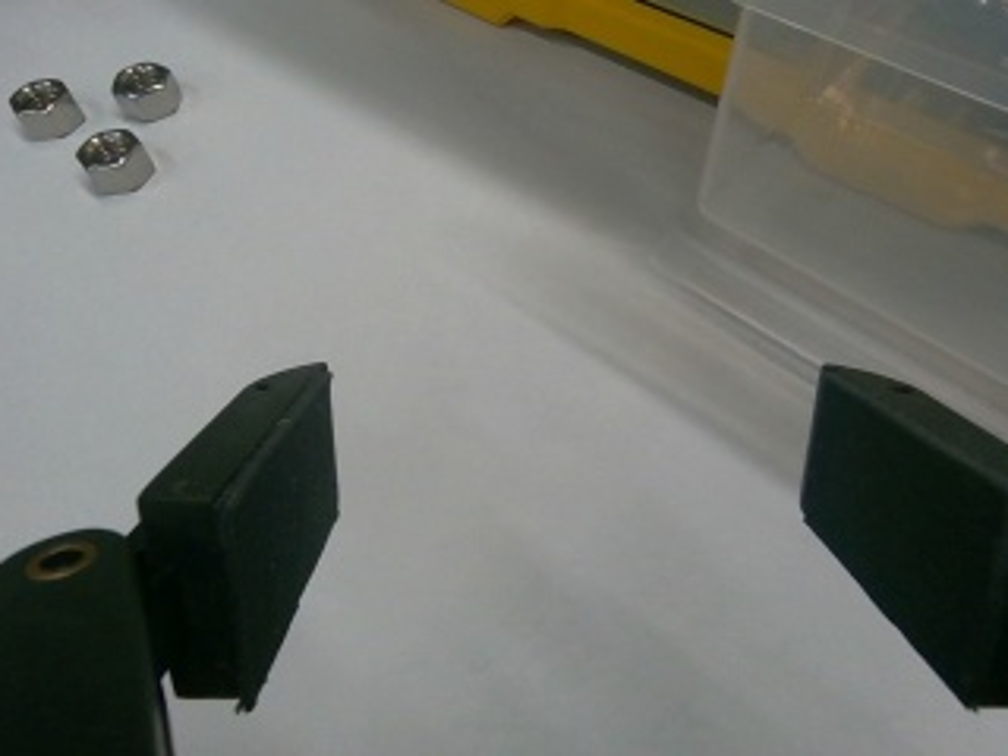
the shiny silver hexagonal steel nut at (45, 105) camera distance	263 mm
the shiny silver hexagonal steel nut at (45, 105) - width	20 mm
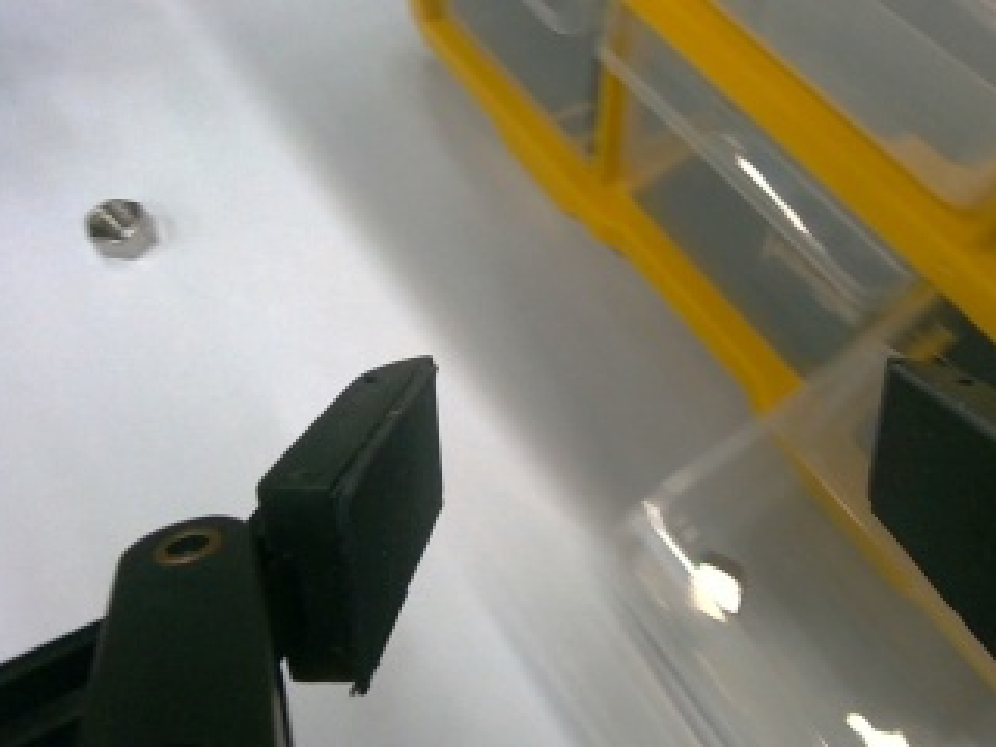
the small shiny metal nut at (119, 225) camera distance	274 mm
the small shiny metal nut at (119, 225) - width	21 mm
